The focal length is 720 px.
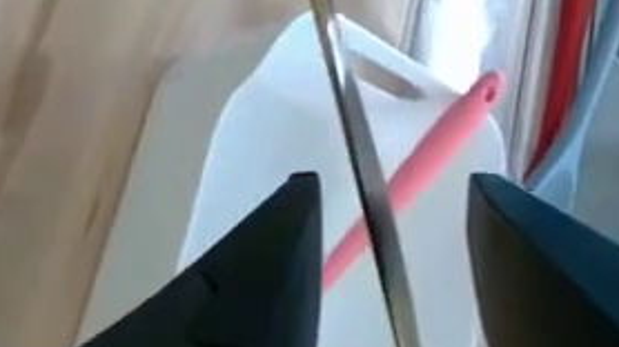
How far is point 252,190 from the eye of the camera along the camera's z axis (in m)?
0.326

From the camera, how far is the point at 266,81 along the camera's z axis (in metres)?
0.316

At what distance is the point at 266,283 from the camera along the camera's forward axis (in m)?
0.073

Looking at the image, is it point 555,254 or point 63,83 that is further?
point 63,83

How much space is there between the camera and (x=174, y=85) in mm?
293

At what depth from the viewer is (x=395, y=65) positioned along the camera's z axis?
0.933 ft

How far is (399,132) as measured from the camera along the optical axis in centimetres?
32.1

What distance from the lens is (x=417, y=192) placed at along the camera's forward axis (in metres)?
0.306

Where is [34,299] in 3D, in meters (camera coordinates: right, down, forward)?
(-0.096, 0.044, 0.266)

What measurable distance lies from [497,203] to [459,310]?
232 millimetres

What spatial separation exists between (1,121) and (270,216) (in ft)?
0.641

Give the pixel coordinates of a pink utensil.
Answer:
[413, 181]

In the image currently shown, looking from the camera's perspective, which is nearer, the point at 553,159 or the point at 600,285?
the point at 600,285

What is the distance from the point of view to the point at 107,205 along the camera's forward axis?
0.931 ft

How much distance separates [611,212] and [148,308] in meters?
2.522

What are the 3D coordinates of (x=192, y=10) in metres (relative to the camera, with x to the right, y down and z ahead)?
(-0.049, -0.070, 0.305)

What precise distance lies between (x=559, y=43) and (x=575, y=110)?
0.130ft

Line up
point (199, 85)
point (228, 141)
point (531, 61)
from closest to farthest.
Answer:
1. point (199, 85)
2. point (228, 141)
3. point (531, 61)
